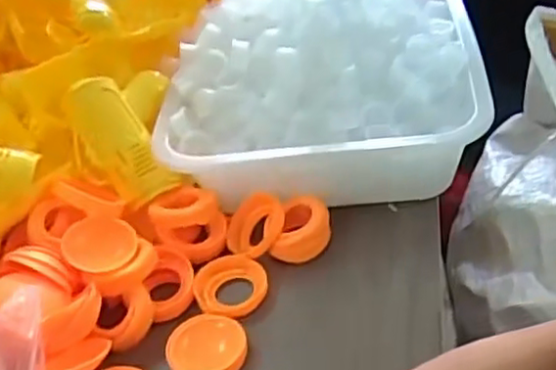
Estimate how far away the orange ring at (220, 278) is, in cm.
56.8
